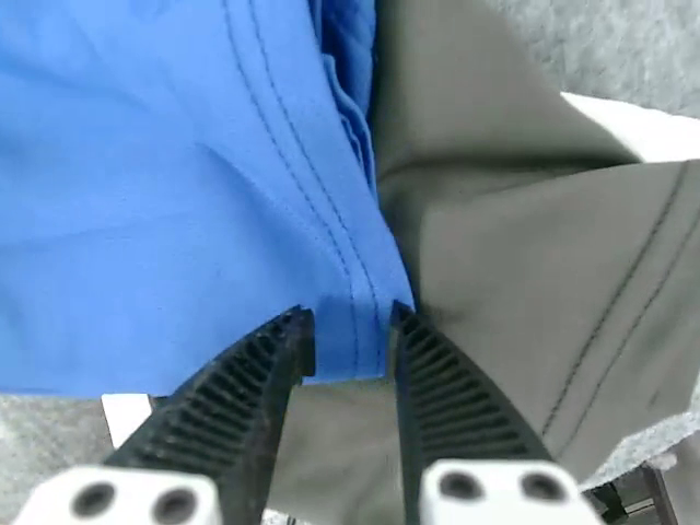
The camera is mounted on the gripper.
Report the depth difference of point (667, 42) with respect to point (300, 209). [cm] Answer in JSON.
Answer:
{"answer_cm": 2.5}
Report the depth difference of point (381, 426) with respect to point (408, 241). [cm] Answer in JSON.
Answer:
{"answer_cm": 2.6}
What's the distance from my viewpoint to point (340, 189)? [cm] Answer in JSON.
Answer:
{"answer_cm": 12.4}
what depth is point (494, 221) at
[cm] Answer in JSON.
Answer:
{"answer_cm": 13.2}
How far does point (526, 69) lie from the point of view of this shot? [cm] Answer in JSON.
Answer:
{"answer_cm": 12.8}
how far away is point (300, 209) from point (494, 221)
[cm] Answer in JSON.
Answer:
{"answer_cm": 5.2}
How far is point (526, 69) located from point (408, 241)? [cm] Answer in JSON.
Answer:
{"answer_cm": 5.3}
